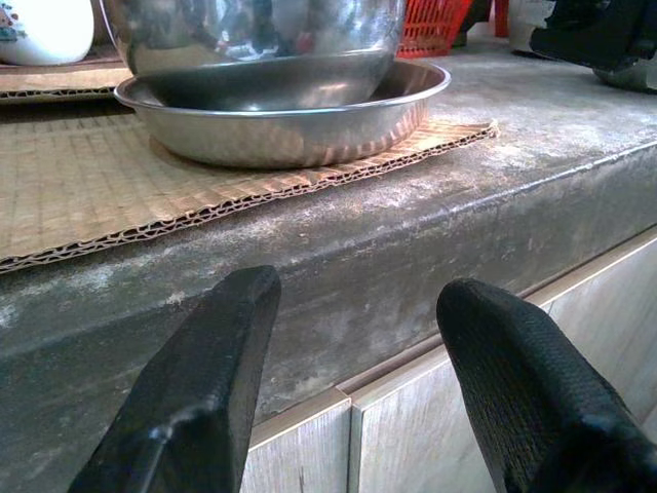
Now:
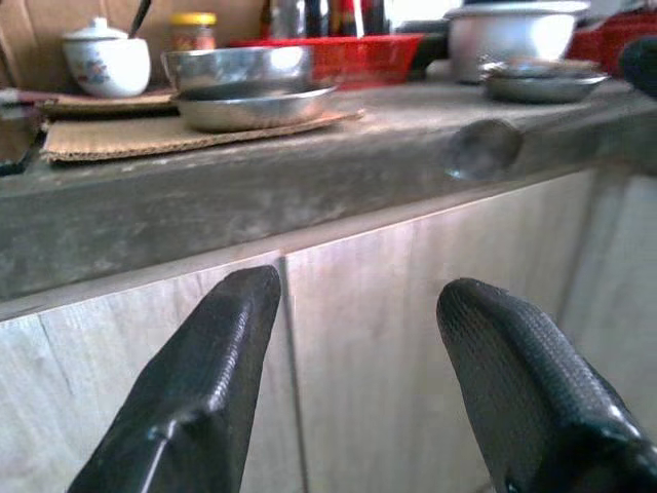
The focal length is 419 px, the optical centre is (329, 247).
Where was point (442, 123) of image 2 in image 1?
[611, 140]
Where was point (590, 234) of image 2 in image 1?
out of view
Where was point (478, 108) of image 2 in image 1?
[621, 104]
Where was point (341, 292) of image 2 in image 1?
[432, 427]
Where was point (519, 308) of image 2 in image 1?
on the gripper
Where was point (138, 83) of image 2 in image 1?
[73, 45]
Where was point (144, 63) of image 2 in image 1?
[81, 13]
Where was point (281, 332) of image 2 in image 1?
out of view
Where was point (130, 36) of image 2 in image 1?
out of view
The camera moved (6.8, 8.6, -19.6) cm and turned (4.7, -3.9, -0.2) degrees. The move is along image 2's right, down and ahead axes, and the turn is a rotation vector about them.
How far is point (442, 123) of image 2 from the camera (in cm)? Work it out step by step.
Same point in image 1: (611, 140)
Lens distortion: small
Corrected for the turn = (611, 140) rotated by (-4.7, 3.9, 0.2) degrees = (649, 173)
Shift in x = 649 - 442 = 207 px
Pixels from centre = 649 - 329 = 320 px
Depth = (focal length · move right - pixels from centre · move ahead) / shift = (419 · 6.8 - 320 · (-19.6)) / 207 = (2849.2 - (-6272)) / 207 = 9121.2 / 207 = 44.1 cm
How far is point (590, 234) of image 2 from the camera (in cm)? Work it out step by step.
Same point in image 1: out of view, so can't triangulate
Depth ≈ 64.5 cm
